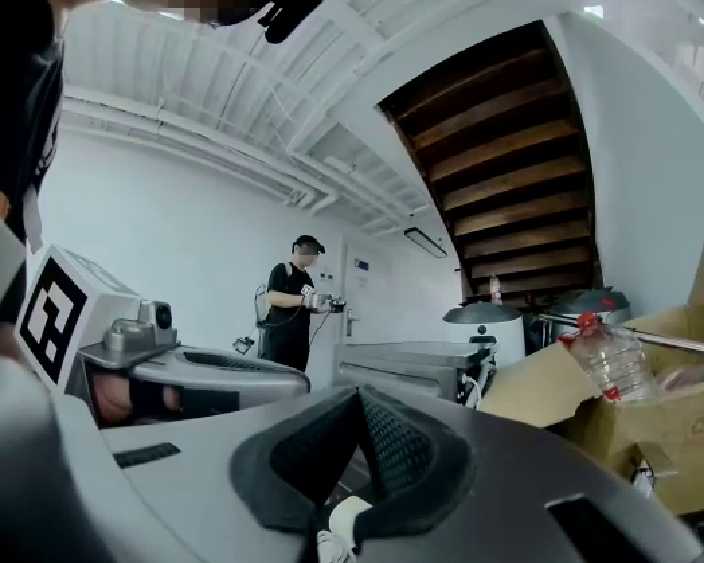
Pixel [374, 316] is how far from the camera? Pixel [374, 316] has a depth from the camera of 2.75 m.
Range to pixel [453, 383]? The z-distance from the camera to pixel [453, 383] is 0.44 m.
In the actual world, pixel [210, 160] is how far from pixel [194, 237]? The Euclidean distance from pixel [210, 160] to pixel [194, 237] measures 0.72 m.
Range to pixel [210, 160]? From where the picture was taken, pixel [210, 160] is about 1.51 m away.
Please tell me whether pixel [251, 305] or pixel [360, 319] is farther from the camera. Between pixel [251, 305] and pixel [360, 319], the one lying at greater depth is pixel [360, 319].
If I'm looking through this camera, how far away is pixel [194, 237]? The estimated depth of pixel [194, 237] from the camera is 1.54 m.
